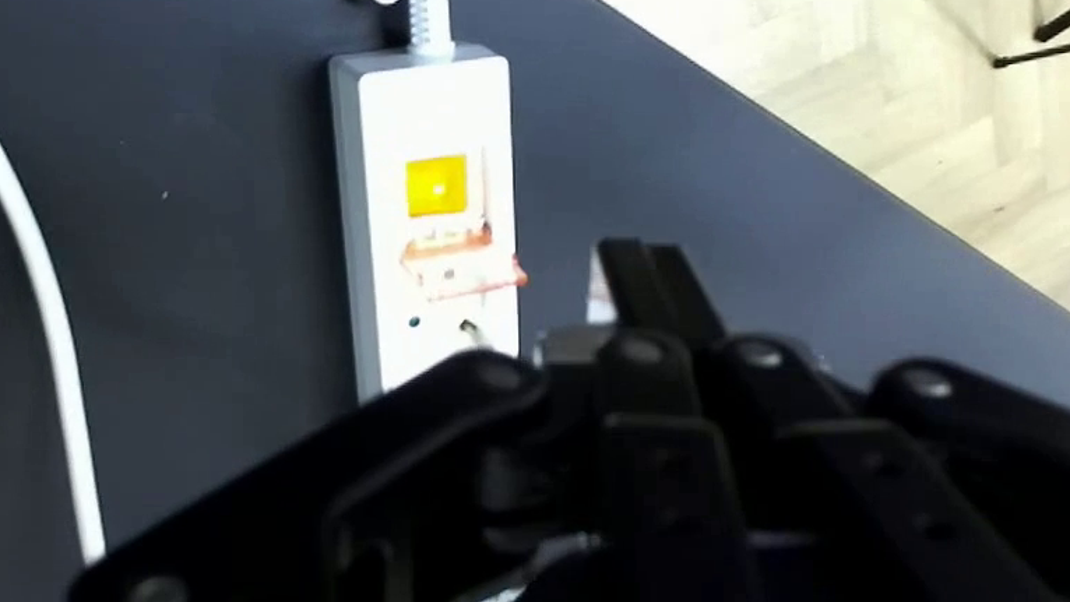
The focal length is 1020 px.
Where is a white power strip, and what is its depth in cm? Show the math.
Pixel: (421, 109)
Edges: (344, 228), (514, 214)
Size in the image = sqrt((514 - 344)^2 + (228 - 214)^2) = 171 px
Real size ≈ 5.6 cm
Distance = focal length * real size / size in the image = 1020 * 5.6 / 171 = 33.4 cm
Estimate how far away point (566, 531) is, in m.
0.127
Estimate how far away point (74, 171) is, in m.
0.319
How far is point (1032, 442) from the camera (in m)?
0.109
